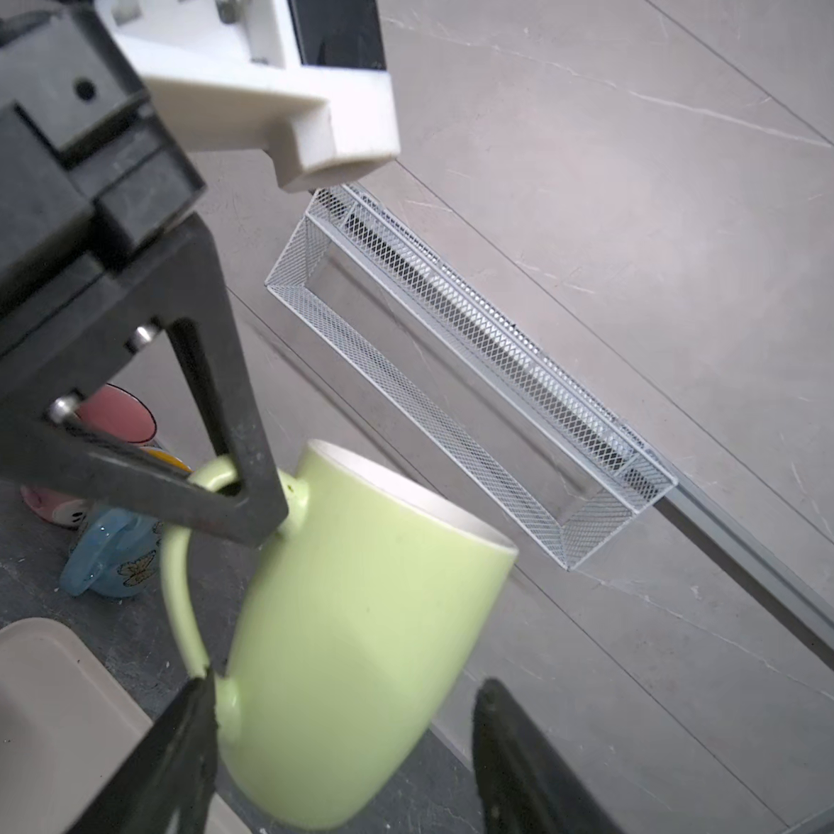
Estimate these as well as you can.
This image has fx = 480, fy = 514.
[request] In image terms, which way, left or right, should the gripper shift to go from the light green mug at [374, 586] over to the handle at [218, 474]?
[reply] left
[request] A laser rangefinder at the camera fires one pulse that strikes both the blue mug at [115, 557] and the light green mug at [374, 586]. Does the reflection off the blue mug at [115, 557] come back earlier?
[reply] no
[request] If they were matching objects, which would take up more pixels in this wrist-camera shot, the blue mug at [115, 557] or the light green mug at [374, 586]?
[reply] the light green mug
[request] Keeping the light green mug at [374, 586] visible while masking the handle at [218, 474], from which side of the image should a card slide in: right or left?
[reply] left
